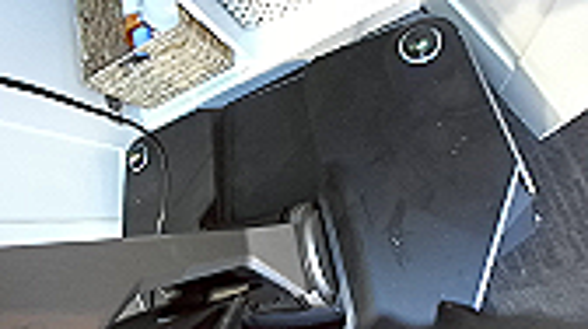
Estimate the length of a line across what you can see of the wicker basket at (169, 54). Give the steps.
Physical size ≈ 38.3 cm
Edge pixels: (85, 54), (232, 54)
Apparent size = 232 − 85 = 147 px
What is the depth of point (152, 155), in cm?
61.3
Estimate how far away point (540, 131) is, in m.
0.516
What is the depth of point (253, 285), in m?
0.294
